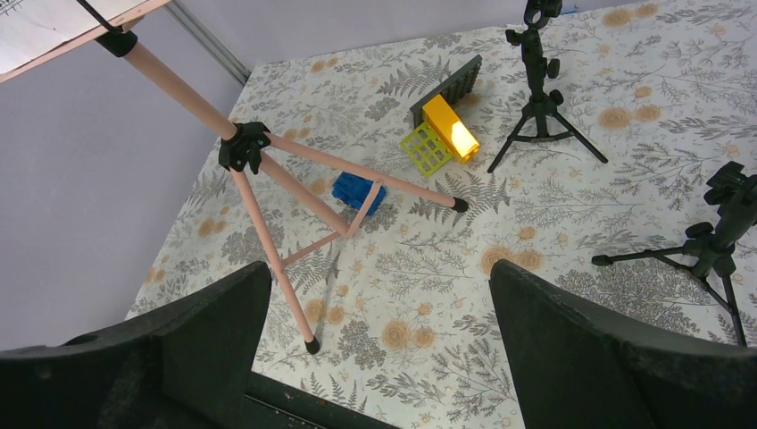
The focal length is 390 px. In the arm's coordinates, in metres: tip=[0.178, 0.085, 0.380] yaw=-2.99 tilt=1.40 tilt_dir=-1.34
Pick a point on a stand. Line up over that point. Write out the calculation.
Stand: at (245, 138)
Spot straight below the gripper: (522, 376)
Offset right in the image ≈ -0.202 m
Offset up in the image ≈ 0.213 m
Image right, in the arm's axes = (cos(yaw), sin(yaw)) = (cos(-2.99), sin(-2.99)) = (-0.989, -0.151)
Image up, in the arm's axes = (-sin(yaw), cos(yaw)) = (0.151, -0.989)
Move = offset right · image right + offset up · image up = -0.202 · (-0.989, -0.151) + 0.213 · (0.151, -0.989) = (0.232, -0.180) m
New position = tip + move = (0.178, 0.085) + (0.232, -0.180) = (0.410, -0.095) m
Distance to move = √(0.232² + (-0.180)²) = 0.294 m
Lined up to begin with (within 0.02 m)? 0.294 ≥ 0.02, so no
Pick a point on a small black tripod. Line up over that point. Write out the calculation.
Small black tripod: at (711, 243)
Spot straight below the gripper: (522, 376)
Offset right in the image ≈ 0.194 m
Offset up in the image ≈ 0.092 m
Image right, in the arm's axes = (cos(yaw), sin(yaw)) = (cos(-2.99), sin(-2.99)) = (-0.989, -0.151)
Image up, in the arm's axes = (-sin(yaw), cos(yaw)) = (0.151, -0.989)
Move = offset right · image right + offset up · image up = 0.194 · (-0.989, -0.151) + 0.092 · (0.151, -0.989) = (-0.178, -0.120) m
New position = tip + move = (0.178, 0.085) + (-0.178, -0.120) = (0.000, -0.035) m
Distance to move = √((-0.178)² + (-0.120)²) = 0.215 m
Lined up to begin with (within 0.02 m)? 0.215 ≥ 0.02, so no
